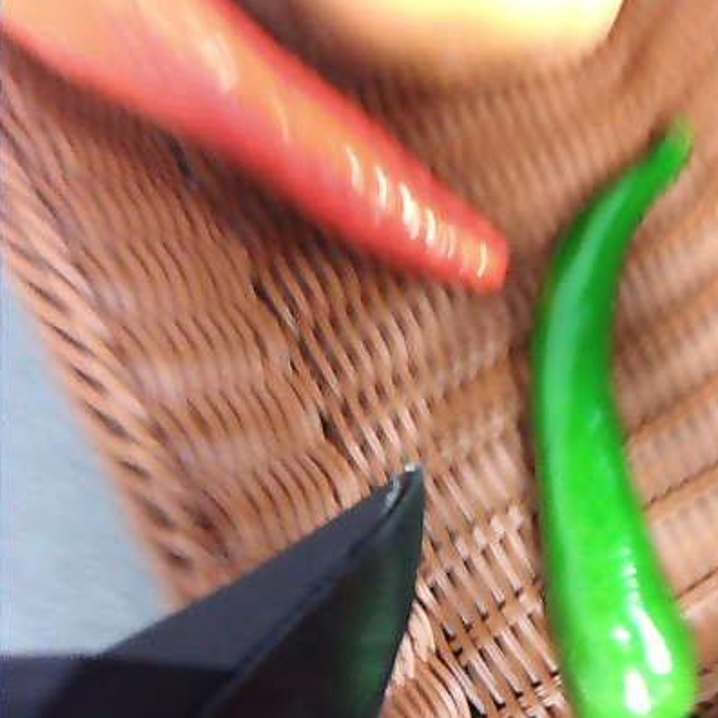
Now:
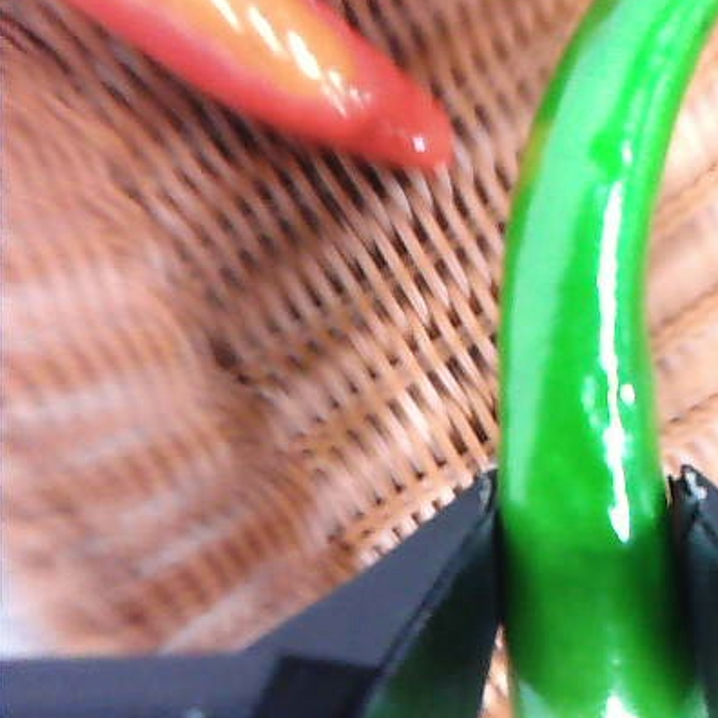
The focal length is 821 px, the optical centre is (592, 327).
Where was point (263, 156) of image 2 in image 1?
[366, 277]
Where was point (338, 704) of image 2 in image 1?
on the gripper
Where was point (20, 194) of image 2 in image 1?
[194, 300]
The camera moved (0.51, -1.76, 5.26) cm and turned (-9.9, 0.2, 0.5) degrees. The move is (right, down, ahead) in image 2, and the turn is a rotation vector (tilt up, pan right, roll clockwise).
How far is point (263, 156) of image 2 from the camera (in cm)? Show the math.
Same point in image 1: (366, 277)
Lens distortion: small
Without the rotation = (366, 277) rotated by (9.9, -0.2, -0.5) degrees = (356, 134)
Disparity in x = 356 - 263 = 93 px
Pixels from centre = 356 - 592 = -236 px
Depth = (focal length * move right - pixels from centre * move ahead) / disparity = (821 * 0.51 - (-236) * 5.26) / 93 = (418.71 - (-1241.36)) / 93 = 1660.07 / 93 = 17.9 cm
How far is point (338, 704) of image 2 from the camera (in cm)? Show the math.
Same point in image 1: it moves with the camera, so can't triangulate
Depth by eye ≈ 7.8 cm
